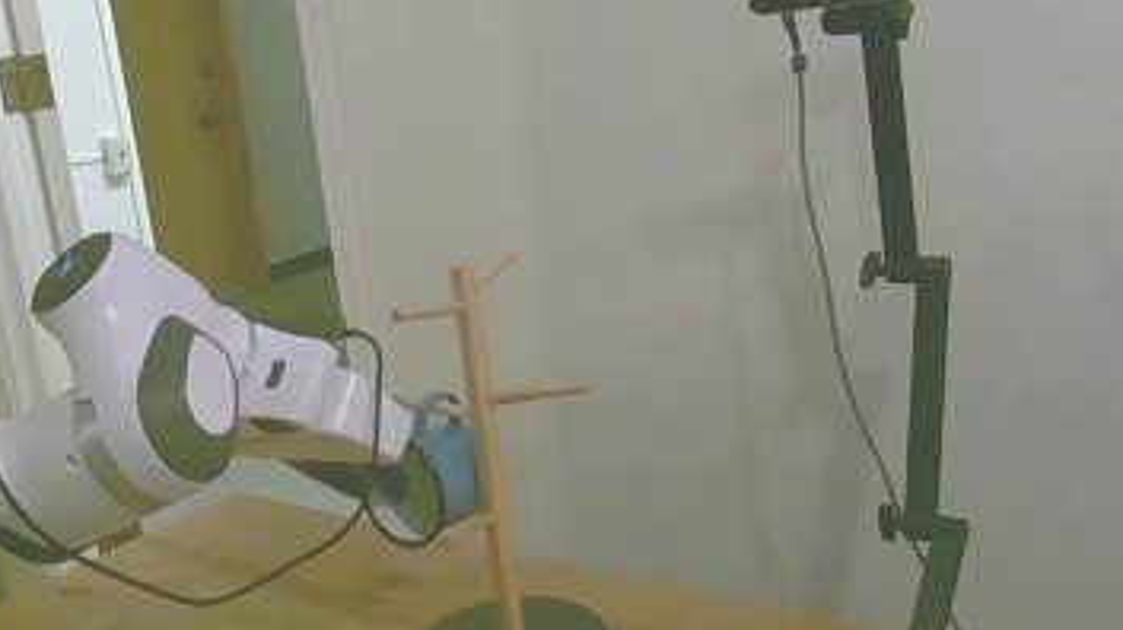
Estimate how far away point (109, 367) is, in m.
0.75
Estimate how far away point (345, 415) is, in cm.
85.3
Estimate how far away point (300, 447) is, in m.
0.92
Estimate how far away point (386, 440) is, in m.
0.88
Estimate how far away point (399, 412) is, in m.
0.89
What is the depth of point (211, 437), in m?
0.75
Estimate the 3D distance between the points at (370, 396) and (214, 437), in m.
0.15
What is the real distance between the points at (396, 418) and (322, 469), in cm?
13.8
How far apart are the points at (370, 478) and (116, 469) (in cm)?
26.9
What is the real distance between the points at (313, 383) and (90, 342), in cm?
15.5
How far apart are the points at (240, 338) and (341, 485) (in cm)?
21.2
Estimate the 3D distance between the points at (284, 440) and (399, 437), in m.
0.09
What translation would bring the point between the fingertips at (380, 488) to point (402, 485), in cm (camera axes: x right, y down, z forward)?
1.9, -0.5, -2.3
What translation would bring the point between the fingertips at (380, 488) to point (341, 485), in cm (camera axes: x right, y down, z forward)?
-3.1, -0.3, -0.6
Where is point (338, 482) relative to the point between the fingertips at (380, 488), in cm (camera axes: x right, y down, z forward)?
-3.3, -0.6, -0.8
